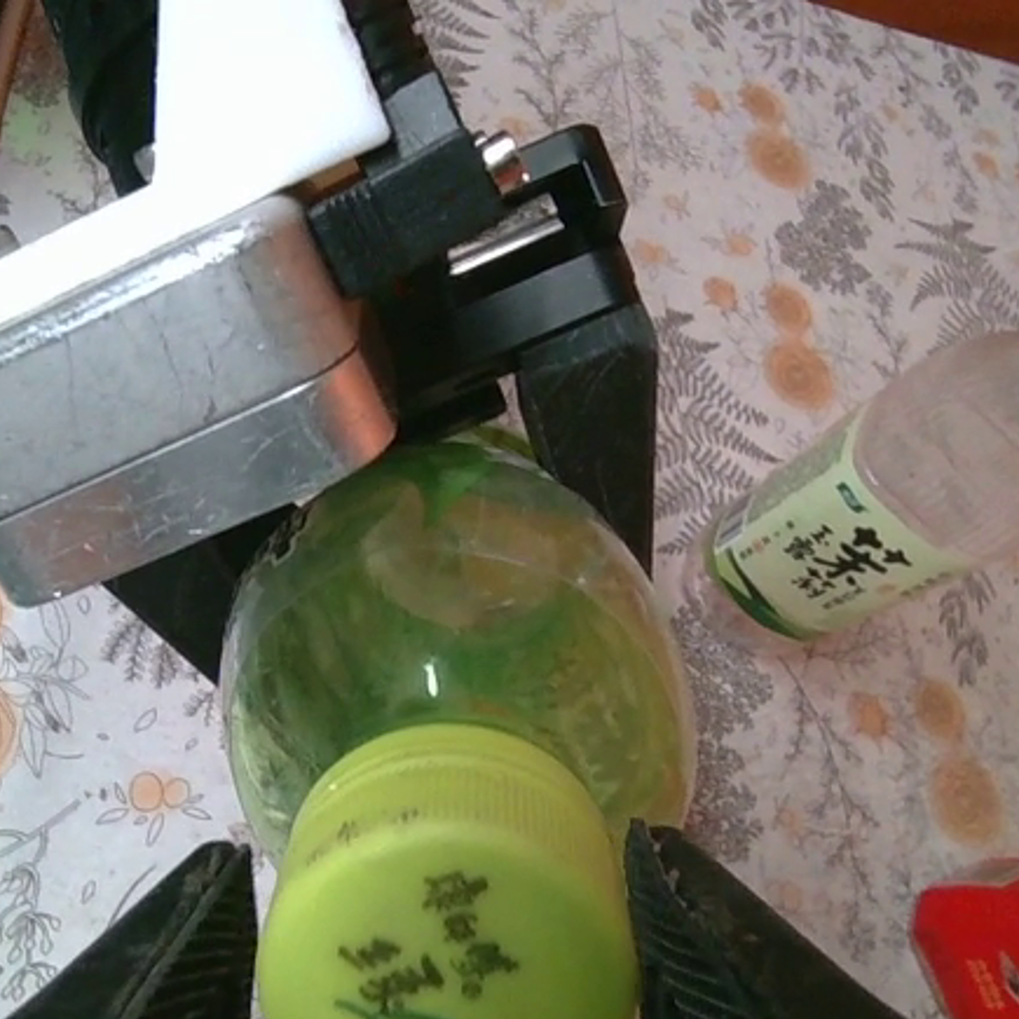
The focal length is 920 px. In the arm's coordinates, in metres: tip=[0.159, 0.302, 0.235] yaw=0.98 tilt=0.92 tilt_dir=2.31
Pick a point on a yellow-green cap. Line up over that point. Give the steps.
Yellow-green cap: at (448, 966)
Going straight down, the gripper lands at: (441, 876)
Offset right in the picture ≈ -0.005 m
Offset up in the picture ≈ -0.008 m
Picture right, in the arm's axes = (cos(yaw), sin(yaw)) = (cos(0.98), sin(0.98)) = (0.557, 0.830)
Picture up, in the arm's axes = (-sin(yaw), cos(yaw)) = (-0.830, 0.557)
Move = offset right * picture right + offset up * picture up = -0.005 * (0.557, 0.830) + (-0.008) * (-0.830, 0.557) = (0.004, -0.009) m
Goal = tip + move = (0.159, 0.302) + (0.004, -0.009) = (0.163, 0.293) m
Distance to move = sqrt(0.004^2 + (-0.009)^2) = 0.010 m
Lined up to begin with (within 0.02 m)? 0.010 < 0.02, so yes
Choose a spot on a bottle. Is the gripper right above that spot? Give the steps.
Bottle: at (994, 434)
Going straight down, the gripper lands at: (441, 876)
Offset right in the picture ≈ 0.186 m
Offset up in the picture ≈ 0.126 m
Picture right, in the arm's axes = (cos(yaw), sin(yaw)) = (cos(0.98), sin(0.98)) = (0.557, 0.830)
Picture up, in the arm's axes = (-sin(yaw), cos(yaw)) = (-0.830, 0.557)
Move = offset right * picture right + offset up * picture up = 0.186 * (0.557, 0.830) + 0.126 * (-0.830, 0.557) = (-0.001, 0.225) m
Goal = tip + move = (0.159, 0.302) + (-0.001, 0.225) = (0.158, 0.527) m
Distance to move = sqrt((-0.001)^2 + 0.225^2) = 0.225 m
Lined up (within 0.02 m)? 0.225 >= 0.02, so no
